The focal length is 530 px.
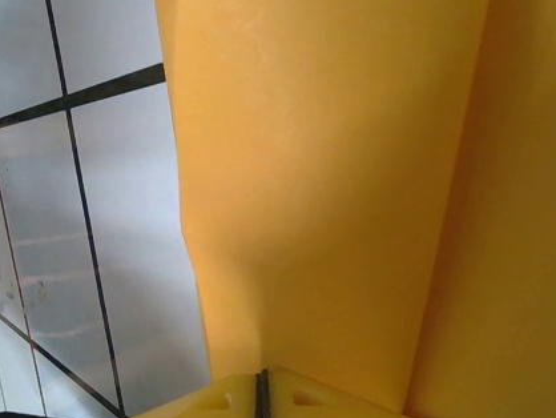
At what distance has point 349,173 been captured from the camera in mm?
74

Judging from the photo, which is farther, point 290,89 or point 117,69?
point 117,69

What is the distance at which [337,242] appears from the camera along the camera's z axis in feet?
0.259

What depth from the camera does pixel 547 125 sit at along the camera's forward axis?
5.5 centimetres

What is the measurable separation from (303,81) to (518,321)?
0.041m

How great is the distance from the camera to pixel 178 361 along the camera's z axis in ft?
0.424

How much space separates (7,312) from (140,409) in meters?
0.150

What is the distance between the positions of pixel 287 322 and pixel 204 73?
0.044 metres

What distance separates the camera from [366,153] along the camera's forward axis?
0.236 feet

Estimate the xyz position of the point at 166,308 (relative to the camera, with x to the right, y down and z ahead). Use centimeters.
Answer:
(-2.7, 2.4, 12.8)

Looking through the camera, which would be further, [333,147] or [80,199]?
[80,199]

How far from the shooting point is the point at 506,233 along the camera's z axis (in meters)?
0.061

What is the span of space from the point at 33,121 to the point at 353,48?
14.1 centimetres

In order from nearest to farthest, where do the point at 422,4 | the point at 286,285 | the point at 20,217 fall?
the point at 422,4
the point at 286,285
the point at 20,217

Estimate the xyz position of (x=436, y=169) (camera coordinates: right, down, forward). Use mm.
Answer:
(20, -5, 67)

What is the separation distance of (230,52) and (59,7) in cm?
8.3

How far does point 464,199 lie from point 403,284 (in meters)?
0.016

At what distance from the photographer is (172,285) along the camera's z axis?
12.4cm

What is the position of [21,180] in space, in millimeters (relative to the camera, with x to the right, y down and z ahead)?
(-99, -11, 199)

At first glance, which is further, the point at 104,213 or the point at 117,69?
the point at 104,213

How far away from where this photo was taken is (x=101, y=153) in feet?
0.454

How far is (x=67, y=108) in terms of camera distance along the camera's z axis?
0.491 feet

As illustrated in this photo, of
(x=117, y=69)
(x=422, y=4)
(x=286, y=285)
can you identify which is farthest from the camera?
(x=117, y=69)
